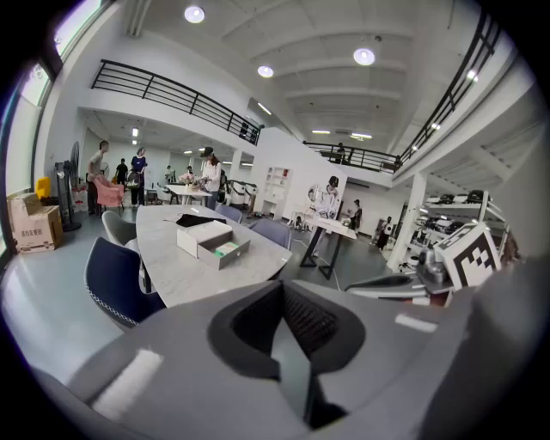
Estimate the depth separation of the spot at (343, 118) relative to the container located at (213, 241).

3.76 m

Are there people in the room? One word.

Yes

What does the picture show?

A fisheye view of a bright, high-ceilinged workspace with tables, chairs, shelves and several people in the background.

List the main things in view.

Tables, chairs, boxes, people, shelves, a fan, railings, ceiling lights

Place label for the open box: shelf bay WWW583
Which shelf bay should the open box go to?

The open box should go to shelf bay WWW583.

